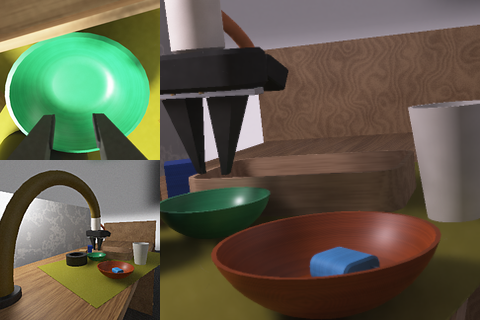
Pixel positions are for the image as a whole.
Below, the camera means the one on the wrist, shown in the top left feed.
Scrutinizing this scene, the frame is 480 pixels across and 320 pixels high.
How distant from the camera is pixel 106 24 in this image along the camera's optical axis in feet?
0.42

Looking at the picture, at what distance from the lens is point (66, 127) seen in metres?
0.16

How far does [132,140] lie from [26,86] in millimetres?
135

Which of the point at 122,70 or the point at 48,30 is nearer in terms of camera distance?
the point at 48,30

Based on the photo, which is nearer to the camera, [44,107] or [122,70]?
[122,70]

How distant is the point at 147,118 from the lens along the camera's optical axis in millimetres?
174

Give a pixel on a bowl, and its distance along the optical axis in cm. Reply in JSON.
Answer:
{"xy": [77, 88], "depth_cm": 15.0}

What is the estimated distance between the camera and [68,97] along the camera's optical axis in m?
0.15

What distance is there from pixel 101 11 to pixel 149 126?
0.460 feet

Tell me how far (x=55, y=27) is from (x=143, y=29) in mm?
78

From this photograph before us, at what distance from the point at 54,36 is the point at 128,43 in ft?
0.24

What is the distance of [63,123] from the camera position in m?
0.16

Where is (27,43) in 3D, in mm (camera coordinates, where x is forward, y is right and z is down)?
(92, -30, -21)

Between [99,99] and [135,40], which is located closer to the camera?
[135,40]

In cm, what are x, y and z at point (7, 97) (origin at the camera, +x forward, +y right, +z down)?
(12.0, -5.5, 1.4)

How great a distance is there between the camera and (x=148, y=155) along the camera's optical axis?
0.20m

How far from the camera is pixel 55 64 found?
0.455ft

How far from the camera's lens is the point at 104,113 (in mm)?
156
